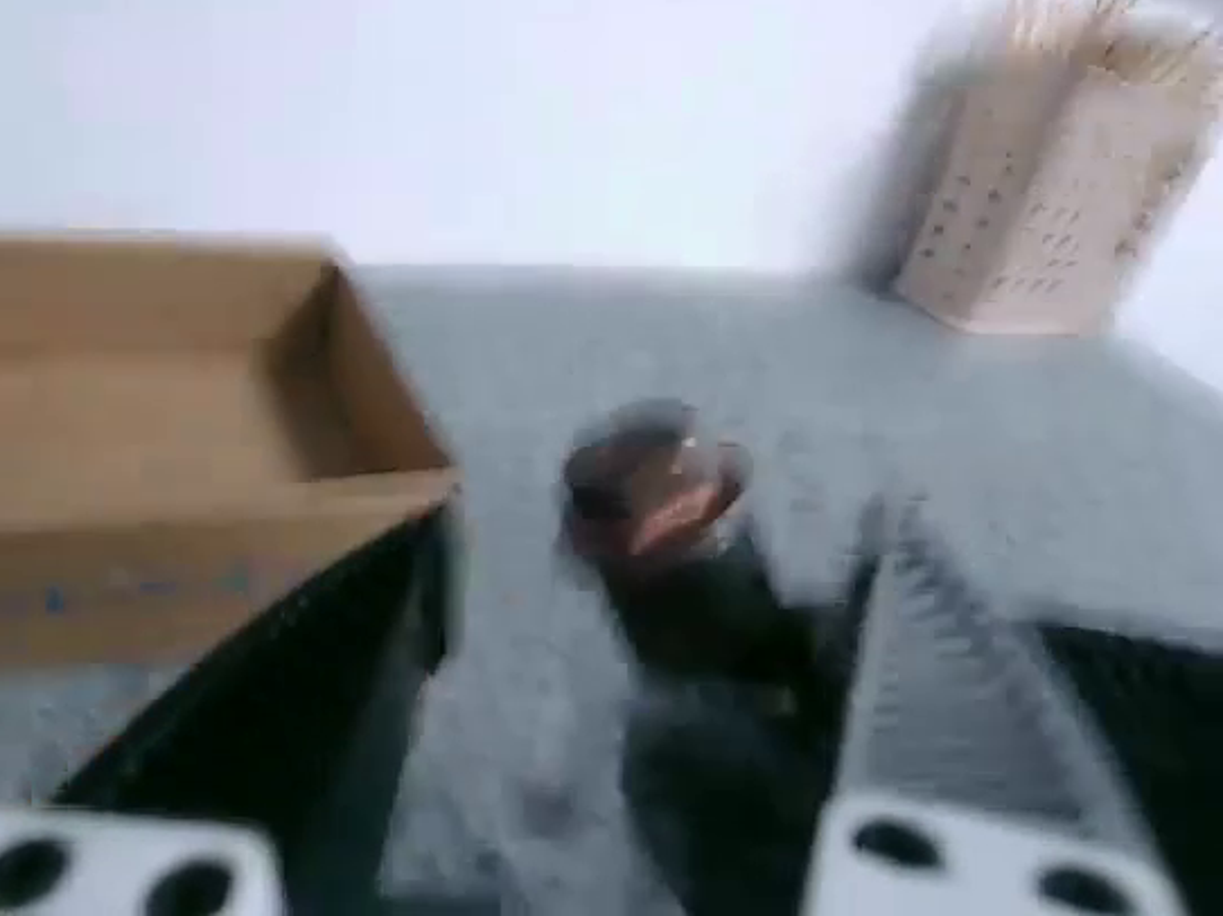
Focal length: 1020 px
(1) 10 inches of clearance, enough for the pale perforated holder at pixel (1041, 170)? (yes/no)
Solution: yes
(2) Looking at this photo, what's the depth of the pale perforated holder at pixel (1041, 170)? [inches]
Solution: 23.0 inches
